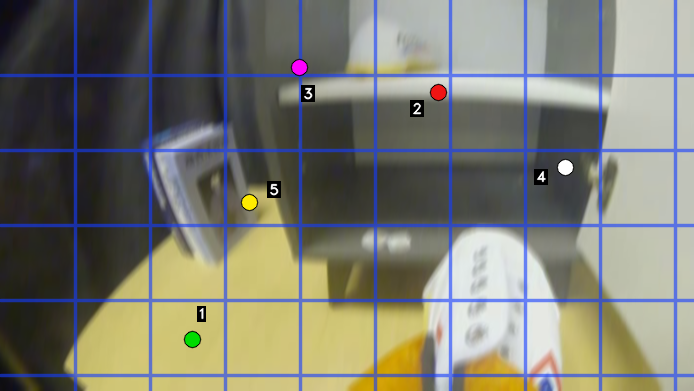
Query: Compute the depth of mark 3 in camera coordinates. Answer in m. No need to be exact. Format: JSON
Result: {"value_m": 0.34}
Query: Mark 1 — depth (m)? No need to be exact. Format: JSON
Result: {"value_m": 0.37}
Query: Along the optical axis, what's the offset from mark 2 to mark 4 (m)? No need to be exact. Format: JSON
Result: {"value_m": 0.08}
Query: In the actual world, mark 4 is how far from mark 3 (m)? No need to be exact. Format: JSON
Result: {"value_m": 0.35}
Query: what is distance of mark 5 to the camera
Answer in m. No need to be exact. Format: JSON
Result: {"value_m": 0.63}
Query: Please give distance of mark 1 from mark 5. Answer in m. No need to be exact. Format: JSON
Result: {"value_m": 0.33}
